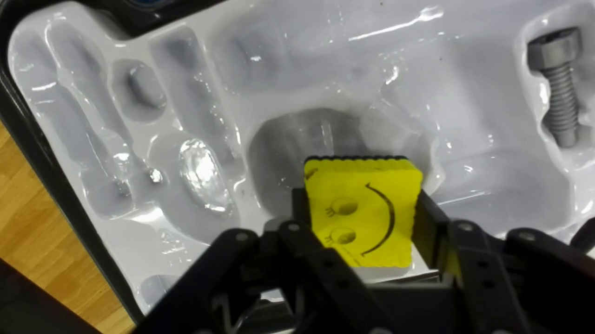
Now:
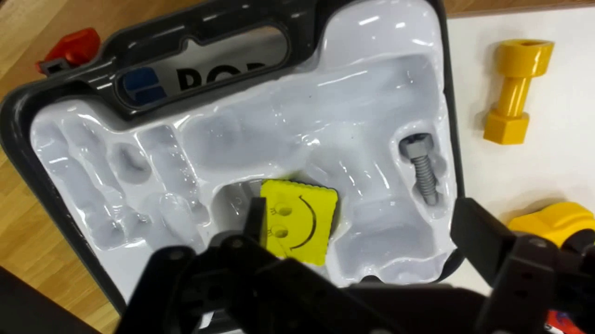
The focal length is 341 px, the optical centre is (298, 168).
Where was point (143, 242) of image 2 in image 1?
[156, 210]
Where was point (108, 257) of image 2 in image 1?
[110, 230]
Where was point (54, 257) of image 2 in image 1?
[62, 252]
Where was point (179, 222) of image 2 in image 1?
[203, 182]
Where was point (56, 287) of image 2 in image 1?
[64, 287]
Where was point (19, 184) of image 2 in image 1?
[23, 163]
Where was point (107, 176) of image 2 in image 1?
[108, 114]
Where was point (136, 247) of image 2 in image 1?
[146, 215]
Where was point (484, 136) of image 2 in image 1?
out of view
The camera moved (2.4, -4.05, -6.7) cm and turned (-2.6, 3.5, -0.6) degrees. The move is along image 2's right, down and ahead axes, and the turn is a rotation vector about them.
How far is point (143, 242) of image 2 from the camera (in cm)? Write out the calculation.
Same point in image 1: (156, 210)
Lens distortion: small
Without the rotation = (156, 210) rotated by (2.6, -3.5, 0.6) degrees = (131, 194)
Shift in y = 194 - 242 = -48 px
Pixels from centre = 194 - 168 = 26 px
Depth = (focal length · move down - pixels from centre · move ahead) / shift = (341 · (-4.05) - 26 · (-6.7)) / (-48) = (-1381.05 - (-174.2)) / (-48) = -1206.85 / (-48) = 25.1 cm
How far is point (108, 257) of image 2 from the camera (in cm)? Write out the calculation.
Same point in image 1: (110, 230)
Lens distortion: small
Without the rotation = (110, 230) rotated by (2.6, -3.5, 0.6) degrees = (83, 214)
Shift in y = 214 - 257 = -43 px
Pixels from centre = 214 - 168 = 46 px
Depth = (focal length · move down - pixels from centre · move ahead) / shift = (341 · (-4.05) - 46 · (-6.7)) / (-43) = (-1381.05 - (-308.2)) / (-43) = -1072.85 / (-43) = 24.9 cm
